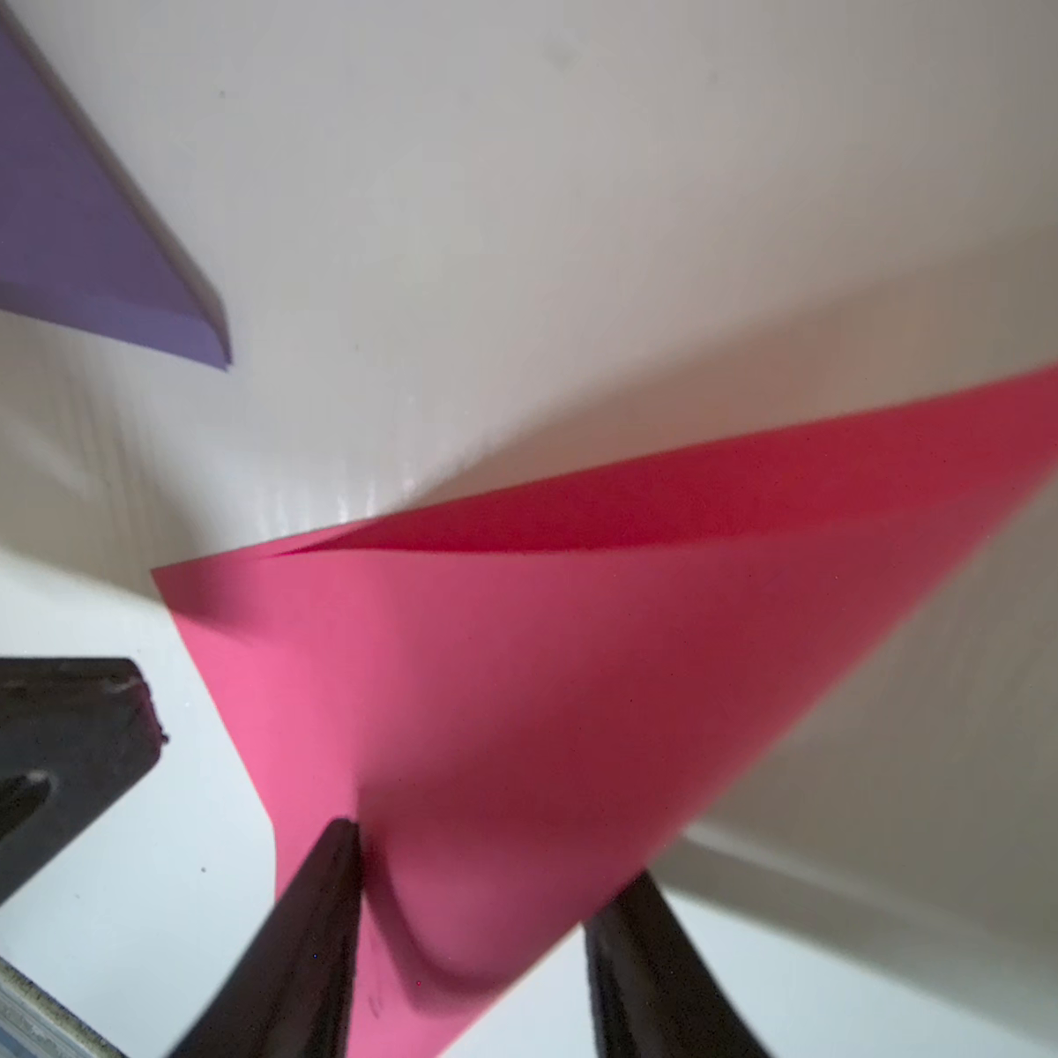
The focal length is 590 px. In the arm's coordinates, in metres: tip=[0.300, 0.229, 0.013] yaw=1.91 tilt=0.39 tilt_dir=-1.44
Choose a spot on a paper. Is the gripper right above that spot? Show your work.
Paper: at (506, 674)
Spot straight below the gripper: (465, 858)
Gap right in the picture ≈ 0.006 m
Gap up in the picture ≈ 0.035 m
Picture right, in the arm's axes = (cos(yaw), sin(yaw)) = (cos(1.91), sin(1.91)) = (-0.333, 0.943)
Picture up, in the arm's axes = (-sin(yaw), cos(yaw)) = (-0.943, -0.333)
Move = gap right × picture right + gap up × picture up = 0.006 × (-0.333, 0.943) + 0.035 × (-0.943, -0.333) = (-0.035, -0.006) m
New position = tip + move = (0.300, 0.229) + (-0.035, -0.006) = (0.265, 0.223) m
Length of the move = √((-0.035)² + (-0.006)²) = 0.036 m
Lined up (within 0.02 m)? 0.036 ≥ 0.02, so no
